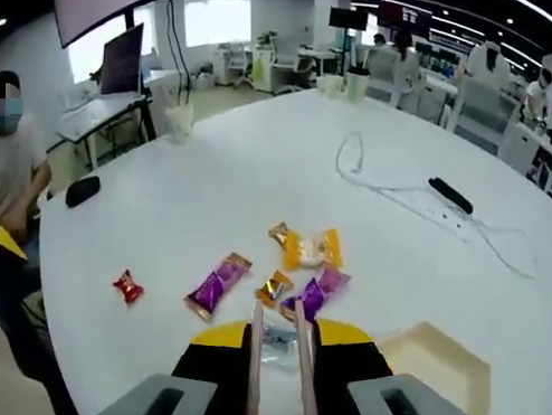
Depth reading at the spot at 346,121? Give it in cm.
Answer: Roughly 65.6 cm.
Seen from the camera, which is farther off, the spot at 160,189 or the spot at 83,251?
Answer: Farther: the spot at 160,189
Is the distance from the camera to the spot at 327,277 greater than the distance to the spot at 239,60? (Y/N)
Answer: N.
